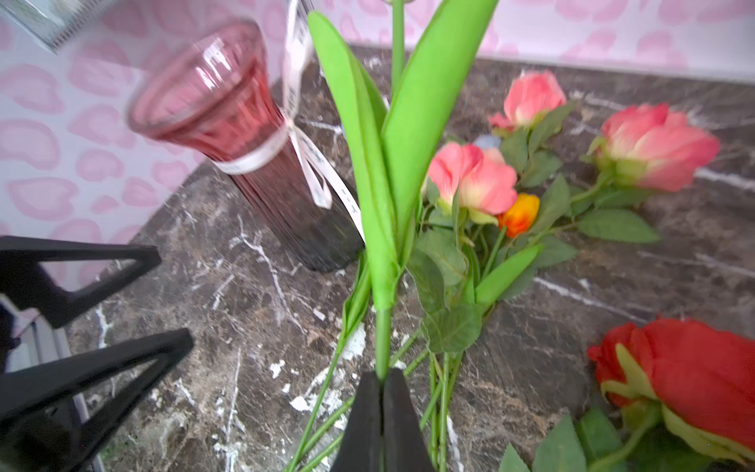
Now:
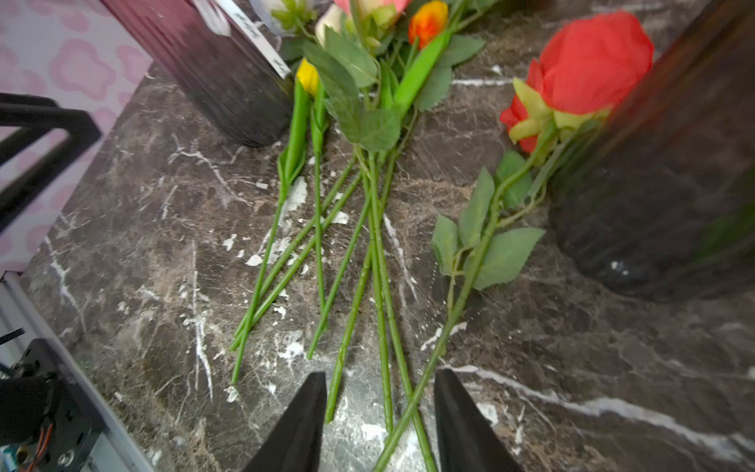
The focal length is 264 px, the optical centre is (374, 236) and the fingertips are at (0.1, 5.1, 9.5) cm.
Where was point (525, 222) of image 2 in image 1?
out of view
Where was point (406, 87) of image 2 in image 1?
[490, 284]
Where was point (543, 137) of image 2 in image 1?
[645, 423]
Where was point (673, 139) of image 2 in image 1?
out of view
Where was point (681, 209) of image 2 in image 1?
out of view
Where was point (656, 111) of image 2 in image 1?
out of view
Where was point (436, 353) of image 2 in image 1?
out of view
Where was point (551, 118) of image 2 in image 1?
[658, 408]
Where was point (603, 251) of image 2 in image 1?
out of view
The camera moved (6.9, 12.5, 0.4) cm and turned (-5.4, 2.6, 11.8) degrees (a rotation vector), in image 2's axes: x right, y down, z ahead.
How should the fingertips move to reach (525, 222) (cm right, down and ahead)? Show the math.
Same point in image 1: out of view, so can't triangulate
Estimated depth ≈ 20.0 cm
Right of the camera = (x − centre x) × depth / focal length = (525 − 374) × 20.0 / 264 = 11.4 cm
Down from the camera = (y − centre y) × depth / focal length = (222 − 236) × 20.0 / 264 = -1.1 cm
From the fingertips = (right, down, depth) − fingertips = (11.4, -1.1, 20.0) − (0.1, 5.1, 9.5) = (11.3, -6.2, 10.5) cm
Between the fingers? no
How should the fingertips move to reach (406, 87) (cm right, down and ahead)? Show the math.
Same point in image 1: (490, 284)
Lens distortion: small, but non-square pixels can throw off triangulation
Estimated depth ≈ 24.1 cm
Right of the camera ≈ 2.9 cm
Down from the camera ≈ -12.7 cm
From the fingertips = (right, down, depth) − fingertips = (2.9, -12.7, 24.1) − (0.1, 5.1, 9.5) = (2.8, -17.8, 14.6) cm
Between the fingers? no
